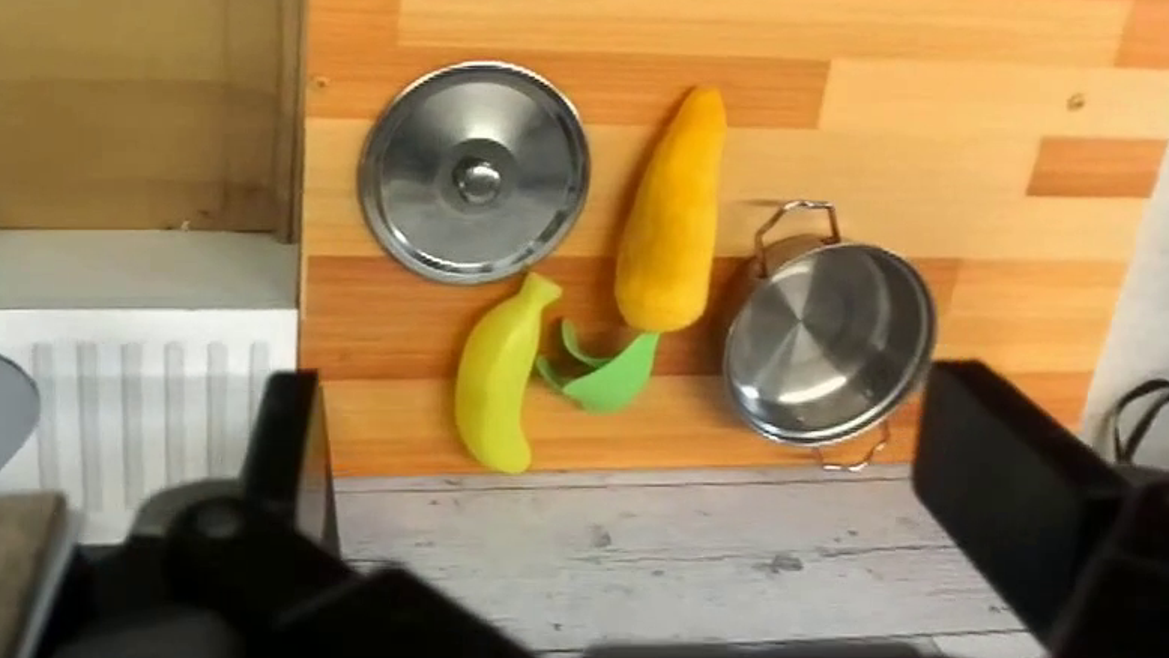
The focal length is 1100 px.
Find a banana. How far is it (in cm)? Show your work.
Pixel: (502, 346)
Endpoints: (485, 464), (516, 293)
Size in pixels = sqrt((516 - 485)**2 + (464 - 293)**2) = 174 px
True size ~ 7.8 cm
Distance from the camera = focal length * true size / size in pixels = 1100 * 7.8 / 174 = 49.3 cm
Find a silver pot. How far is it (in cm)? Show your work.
Pixel: (836, 323)
Endpoints: (770, 439), (869, 245)
Size in pixels = sqrt((869 - 770)**2 + (439 - 245)**2) = 218 px
True size ~ 9.5 cm
Distance from the camera = focal length * true size / size in pixels = 1100 * 9.5 / 218 = 47.9 cm
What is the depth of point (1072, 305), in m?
0.532
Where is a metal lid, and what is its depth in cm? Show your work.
Pixel: (475, 166)
Endpoints: (403, 263), (547, 82)
Size in pixels = sqrt((547 - 403)**2 + (263 - 82)**2) = 231 px
True size ~ 9.7 cm
Distance from the camera = focal length * true size / size in pixels = 1100 * 9.7 / 231 = 46.2 cm
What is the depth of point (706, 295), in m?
0.496
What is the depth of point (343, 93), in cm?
44.9
